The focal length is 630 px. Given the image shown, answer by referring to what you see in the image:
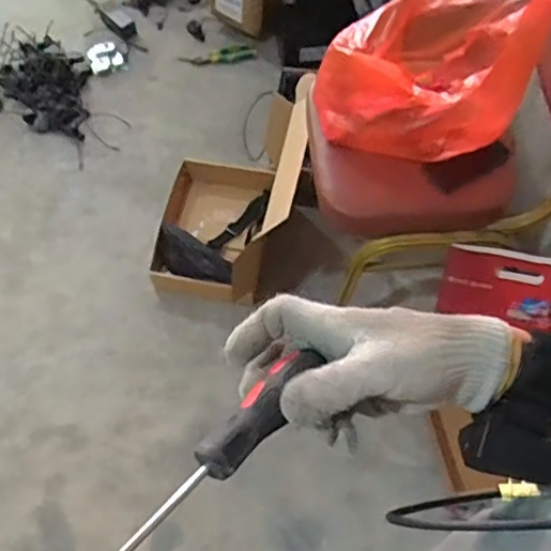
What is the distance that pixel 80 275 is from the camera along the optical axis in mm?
1607

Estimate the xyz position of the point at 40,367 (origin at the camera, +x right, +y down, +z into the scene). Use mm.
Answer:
(-568, 224, 1515)

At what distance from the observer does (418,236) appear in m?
1.246

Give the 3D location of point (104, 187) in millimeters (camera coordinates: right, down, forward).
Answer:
(-475, -240, 1788)

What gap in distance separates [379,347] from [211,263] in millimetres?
1219

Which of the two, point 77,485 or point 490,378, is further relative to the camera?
point 77,485

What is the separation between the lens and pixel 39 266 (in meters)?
1.617

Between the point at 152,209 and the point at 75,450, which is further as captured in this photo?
the point at 152,209

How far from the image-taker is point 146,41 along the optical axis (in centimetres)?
213.6

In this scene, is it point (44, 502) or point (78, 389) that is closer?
point (44, 502)

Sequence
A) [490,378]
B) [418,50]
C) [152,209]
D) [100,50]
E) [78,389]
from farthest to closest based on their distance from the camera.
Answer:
[100,50], [152,209], [78,389], [418,50], [490,378]

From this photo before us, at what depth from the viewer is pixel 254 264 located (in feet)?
5.018

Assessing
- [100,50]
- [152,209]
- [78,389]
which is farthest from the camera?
[100,50]

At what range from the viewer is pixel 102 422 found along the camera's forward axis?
147.9cm

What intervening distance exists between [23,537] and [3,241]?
0.753 m

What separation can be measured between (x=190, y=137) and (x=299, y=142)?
0.518m

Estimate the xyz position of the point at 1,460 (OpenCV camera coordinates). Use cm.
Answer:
(-63.1, 42.8, 143.0)

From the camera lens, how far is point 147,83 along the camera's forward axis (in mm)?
1958

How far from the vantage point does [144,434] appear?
4.740 ft

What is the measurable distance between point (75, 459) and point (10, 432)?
176 mm

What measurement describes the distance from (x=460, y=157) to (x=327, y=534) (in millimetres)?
846

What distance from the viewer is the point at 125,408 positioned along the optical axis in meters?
1.494

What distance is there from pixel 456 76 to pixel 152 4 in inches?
49.56
